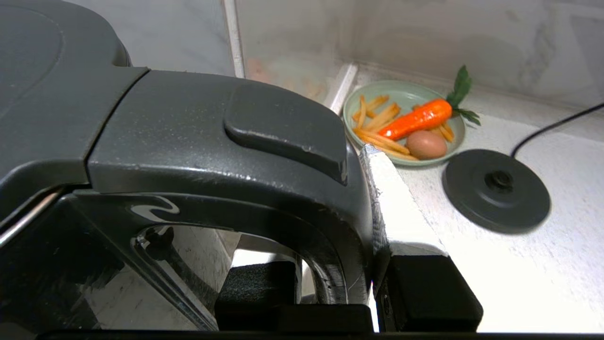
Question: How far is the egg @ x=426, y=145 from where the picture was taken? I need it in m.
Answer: 0.450 m

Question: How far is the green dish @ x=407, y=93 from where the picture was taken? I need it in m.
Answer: 0.558 m

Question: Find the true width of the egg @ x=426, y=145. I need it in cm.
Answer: 5.6 cm

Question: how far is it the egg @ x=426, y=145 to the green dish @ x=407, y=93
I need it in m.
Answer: 0.151 m

